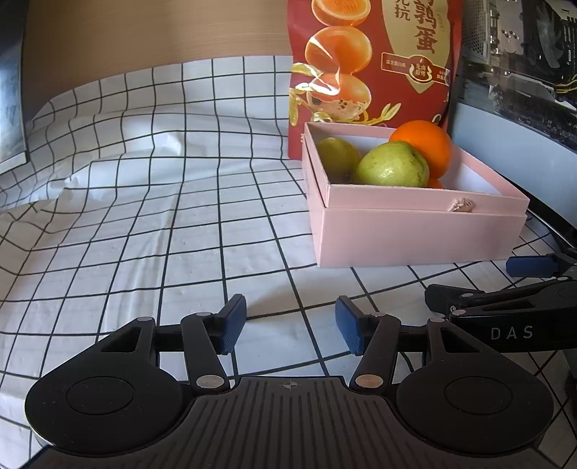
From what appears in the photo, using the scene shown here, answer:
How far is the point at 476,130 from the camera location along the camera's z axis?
0.32m

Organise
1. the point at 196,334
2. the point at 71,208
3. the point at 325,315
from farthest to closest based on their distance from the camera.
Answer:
the point at 71,208 → the point at 325,315 → the point at 196,334

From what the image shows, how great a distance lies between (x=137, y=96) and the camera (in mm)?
327

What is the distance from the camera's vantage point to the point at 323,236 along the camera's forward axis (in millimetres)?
184

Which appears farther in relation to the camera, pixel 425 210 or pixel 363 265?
pixel 363 265

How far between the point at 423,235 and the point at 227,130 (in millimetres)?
289

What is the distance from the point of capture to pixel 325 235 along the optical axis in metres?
0.18

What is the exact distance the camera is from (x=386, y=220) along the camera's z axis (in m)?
0.18

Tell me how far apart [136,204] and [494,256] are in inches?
15.36

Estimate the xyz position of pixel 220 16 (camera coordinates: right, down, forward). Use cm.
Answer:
(-10.3, -32.9, 29.3)

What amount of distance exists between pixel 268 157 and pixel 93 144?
0.27 m

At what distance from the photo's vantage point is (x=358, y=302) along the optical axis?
0.17 meters

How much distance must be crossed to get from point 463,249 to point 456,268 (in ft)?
0.06

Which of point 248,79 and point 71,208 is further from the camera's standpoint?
point 248,79

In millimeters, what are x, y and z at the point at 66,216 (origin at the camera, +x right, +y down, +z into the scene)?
(-287, -28, 261)

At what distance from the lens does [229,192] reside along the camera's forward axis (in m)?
0.30

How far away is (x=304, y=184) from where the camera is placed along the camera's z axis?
0.32 m
